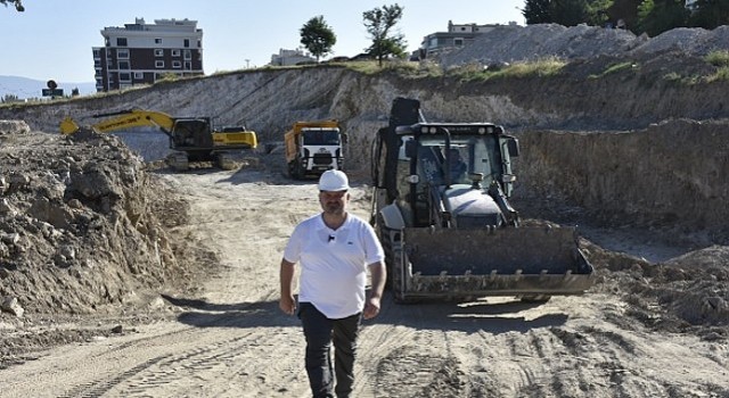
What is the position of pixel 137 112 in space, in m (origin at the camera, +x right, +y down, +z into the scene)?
(-9.16, -3.51, 30.28)

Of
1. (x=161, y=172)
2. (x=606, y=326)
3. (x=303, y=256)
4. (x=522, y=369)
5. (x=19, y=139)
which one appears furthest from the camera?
(x=161, y=172)

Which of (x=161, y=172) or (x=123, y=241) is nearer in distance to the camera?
(x=123, y=241)

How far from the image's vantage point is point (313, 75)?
43.6m

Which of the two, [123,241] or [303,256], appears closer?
[303,256]

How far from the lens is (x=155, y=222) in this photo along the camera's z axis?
43.5 feet

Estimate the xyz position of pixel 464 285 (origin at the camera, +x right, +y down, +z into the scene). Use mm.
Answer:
(1105, 966, 8328)

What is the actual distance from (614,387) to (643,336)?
5.71 ft

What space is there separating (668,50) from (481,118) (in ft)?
22.8

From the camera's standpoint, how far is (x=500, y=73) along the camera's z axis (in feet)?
90.7

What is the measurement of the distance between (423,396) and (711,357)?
2.73m

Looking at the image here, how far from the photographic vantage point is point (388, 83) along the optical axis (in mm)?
35719

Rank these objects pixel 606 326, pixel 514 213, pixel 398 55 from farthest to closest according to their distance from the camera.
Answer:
pixel 398 55 > pixel 514 213 > pixel 606 326

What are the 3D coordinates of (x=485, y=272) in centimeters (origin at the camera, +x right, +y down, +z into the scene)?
(140, 85, 866)

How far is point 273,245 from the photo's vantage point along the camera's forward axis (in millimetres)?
14977

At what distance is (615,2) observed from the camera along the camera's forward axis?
57812 mm

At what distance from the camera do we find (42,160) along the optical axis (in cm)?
1121

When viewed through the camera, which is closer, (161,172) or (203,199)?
(203,199)

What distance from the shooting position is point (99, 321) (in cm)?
798

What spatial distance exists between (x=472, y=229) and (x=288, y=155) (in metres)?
21.6

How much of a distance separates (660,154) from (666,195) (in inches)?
38.1

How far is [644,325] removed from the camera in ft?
26.2

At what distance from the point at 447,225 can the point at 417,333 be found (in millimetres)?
1935
